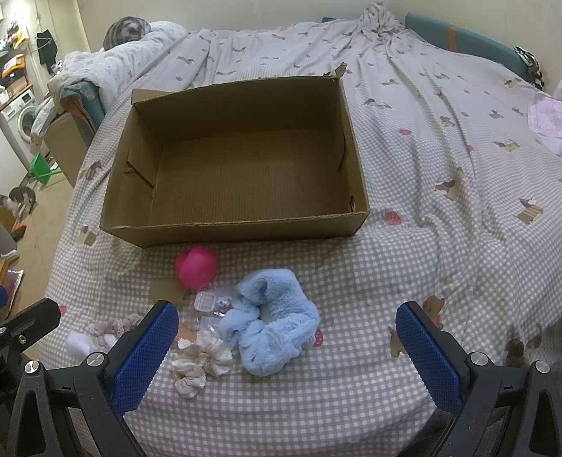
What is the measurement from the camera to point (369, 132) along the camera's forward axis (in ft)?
1.393

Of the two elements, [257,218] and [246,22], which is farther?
[246,22]

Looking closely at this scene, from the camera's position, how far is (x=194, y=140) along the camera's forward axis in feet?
1.267

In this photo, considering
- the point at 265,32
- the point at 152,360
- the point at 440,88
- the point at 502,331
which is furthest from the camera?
the point at 265,32

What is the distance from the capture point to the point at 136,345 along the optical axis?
0.241 ft

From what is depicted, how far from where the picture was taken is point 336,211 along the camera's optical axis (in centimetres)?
32.6

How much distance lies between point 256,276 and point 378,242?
13.8 centimetres

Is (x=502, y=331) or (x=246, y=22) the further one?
(x=246, y=22)

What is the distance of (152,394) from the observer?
0.185 metres

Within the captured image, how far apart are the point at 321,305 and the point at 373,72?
2.393ft

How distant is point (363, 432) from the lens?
0.524ft

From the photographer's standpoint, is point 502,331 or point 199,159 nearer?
point 502,331

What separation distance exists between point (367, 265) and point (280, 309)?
104 mm

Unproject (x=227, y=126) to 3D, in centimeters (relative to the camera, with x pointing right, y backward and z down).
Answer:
(-8.0, -36.6, -15.1)

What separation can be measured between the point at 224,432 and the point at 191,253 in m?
0.176

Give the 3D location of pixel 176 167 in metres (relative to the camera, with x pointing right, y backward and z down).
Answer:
(-0.161, -0.374, -0.094)

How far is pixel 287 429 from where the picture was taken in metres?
0.170

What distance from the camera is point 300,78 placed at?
28.2 cm

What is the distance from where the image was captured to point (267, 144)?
14.66 inches

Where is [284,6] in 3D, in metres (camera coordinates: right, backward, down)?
(0.009, -1.253, -1.445)

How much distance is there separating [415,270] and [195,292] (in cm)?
23.6

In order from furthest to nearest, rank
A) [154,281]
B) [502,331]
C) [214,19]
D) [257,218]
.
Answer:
[214,19]
[257,218]
[154,281]
[502,331]

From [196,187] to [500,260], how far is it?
0.403 m
